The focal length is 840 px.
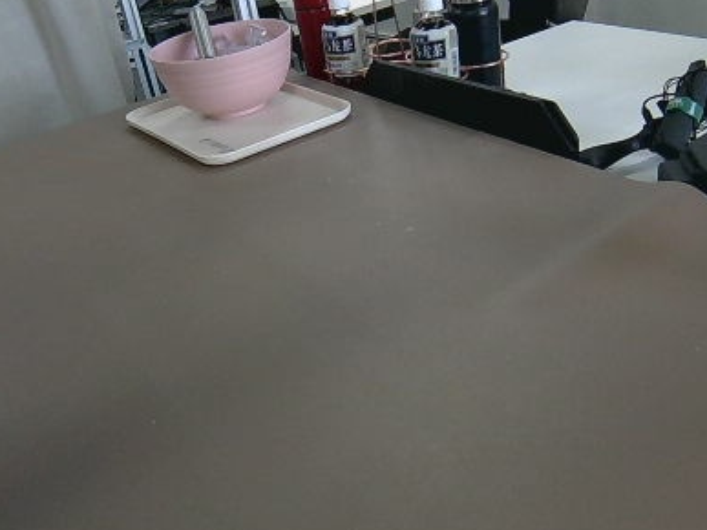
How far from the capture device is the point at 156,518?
19.96 inches

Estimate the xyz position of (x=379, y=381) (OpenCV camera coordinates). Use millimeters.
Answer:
(18, 82, 592)

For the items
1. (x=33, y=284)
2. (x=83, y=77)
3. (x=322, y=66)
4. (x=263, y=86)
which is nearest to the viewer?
(x=33, y=284)

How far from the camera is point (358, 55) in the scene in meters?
1.242

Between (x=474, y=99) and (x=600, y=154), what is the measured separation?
0.198m

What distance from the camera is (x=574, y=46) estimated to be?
1.559 metres

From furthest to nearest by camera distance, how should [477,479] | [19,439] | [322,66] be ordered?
[322,66] → [19,439] → [477,479]

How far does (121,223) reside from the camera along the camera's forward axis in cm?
91.8

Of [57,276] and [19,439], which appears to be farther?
[57,276]

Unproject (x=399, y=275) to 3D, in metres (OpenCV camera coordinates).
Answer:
(0.039, 0.009, 0.719)

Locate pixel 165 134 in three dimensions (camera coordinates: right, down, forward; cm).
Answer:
(-25.2, -17.4, 114.3)

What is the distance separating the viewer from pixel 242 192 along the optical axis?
3.090 feet

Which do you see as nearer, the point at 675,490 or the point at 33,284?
the point at 675,490

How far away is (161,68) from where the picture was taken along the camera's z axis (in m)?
1.135

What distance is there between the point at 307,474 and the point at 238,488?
0.044 m

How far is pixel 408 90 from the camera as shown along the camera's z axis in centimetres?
110.5

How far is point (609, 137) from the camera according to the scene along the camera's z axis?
3.771ft

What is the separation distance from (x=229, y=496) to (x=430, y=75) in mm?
682

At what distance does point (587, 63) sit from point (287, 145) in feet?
2.166

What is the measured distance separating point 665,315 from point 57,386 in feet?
1.509

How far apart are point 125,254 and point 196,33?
472mm

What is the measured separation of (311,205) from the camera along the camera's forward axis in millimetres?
876

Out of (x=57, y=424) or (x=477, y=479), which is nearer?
(x=477, y=479)
